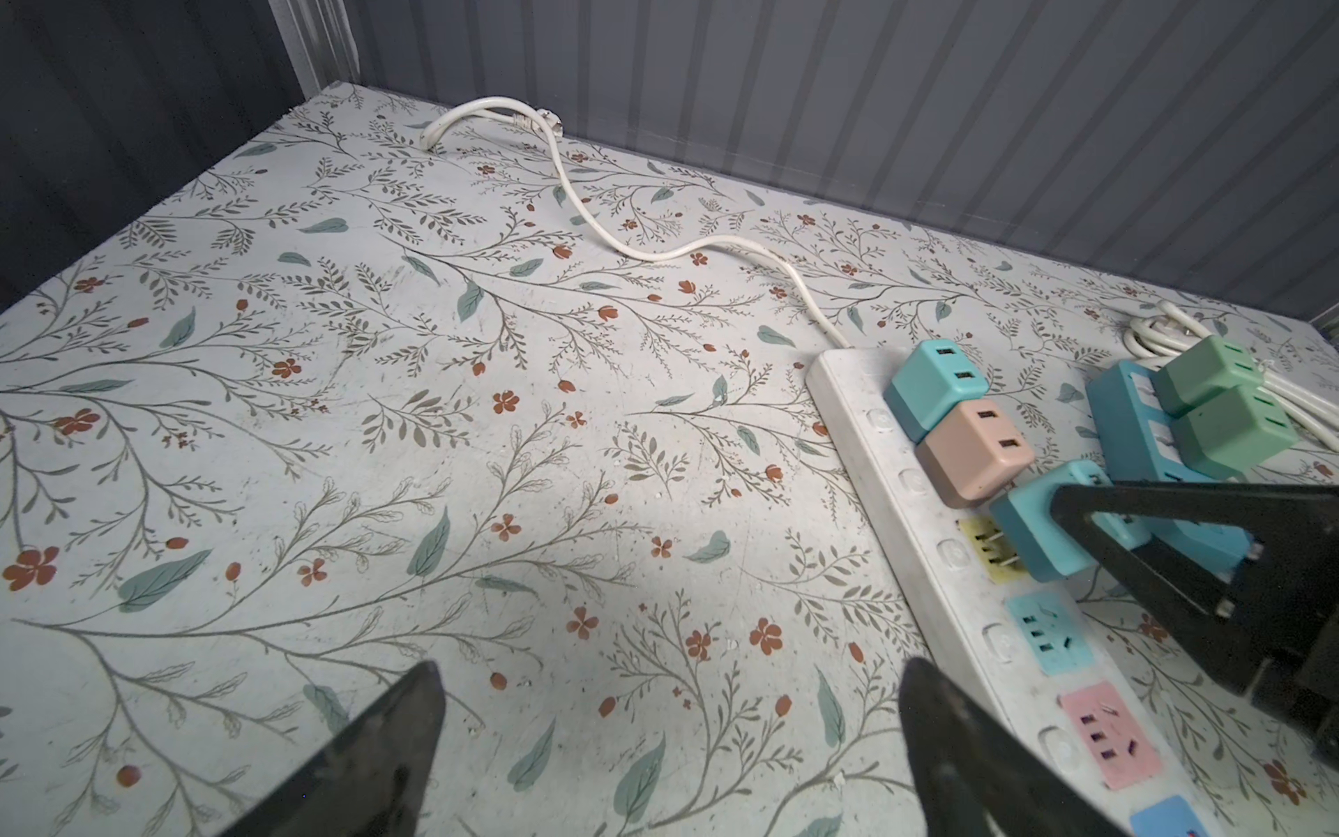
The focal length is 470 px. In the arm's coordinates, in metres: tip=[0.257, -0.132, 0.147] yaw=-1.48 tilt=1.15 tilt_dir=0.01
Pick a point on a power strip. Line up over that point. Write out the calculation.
Power strip: at (881, 434)
Going straight down, the gripper lands at: (610, 760)
Offset right in the picture ~ 0.155 m
Offset up in the picture ~ 0.154 m
Picture right, in the arm's axes = (cos(yaw), sin(yaw)) = (cos(-1.48), sin(-1.48)) = (0.091, -0.996)
Picture up, in the arm's axes = (-sin(yaw), cos(yaw)) = (0.996, 0.091)
Move = offset right * picture right + offset up * picture up = 0.155 * (0.091, -0.996) + 0.154 * (0.996, 0.091) = (0.167, -0.140) m
Goal = tip + move = (0.257, -0.132) + (0.167, -0.140) = (0.424, -0.272) m
Distance to move = sqrt(0.167**2 + (-0.140)**2) = 0.218 m
Lined up to begin with (within 0.02 m)? 0.218 >= 0.02, so no
